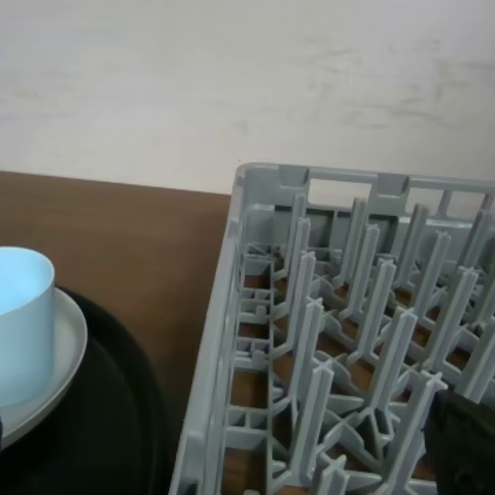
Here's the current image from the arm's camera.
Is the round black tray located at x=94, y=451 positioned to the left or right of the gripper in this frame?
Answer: My answer: left.
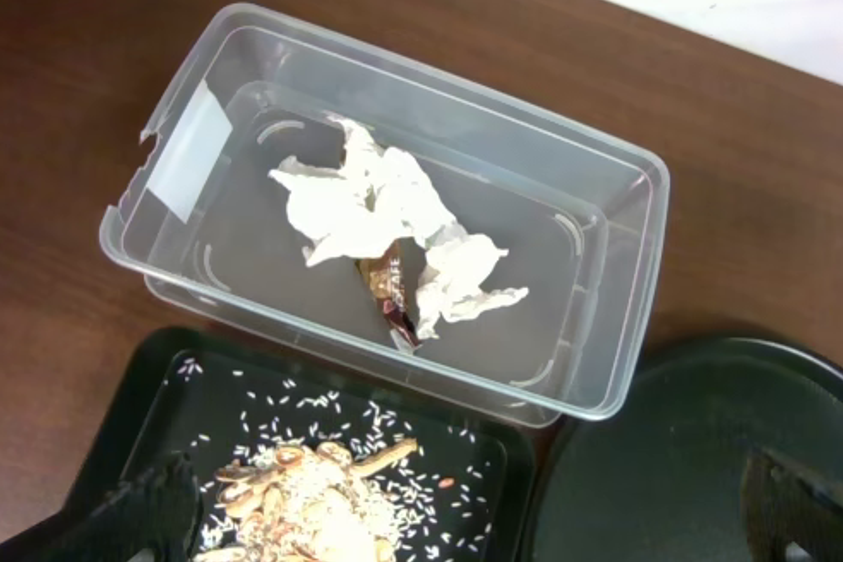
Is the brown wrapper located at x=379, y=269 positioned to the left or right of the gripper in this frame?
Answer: My answer: left.
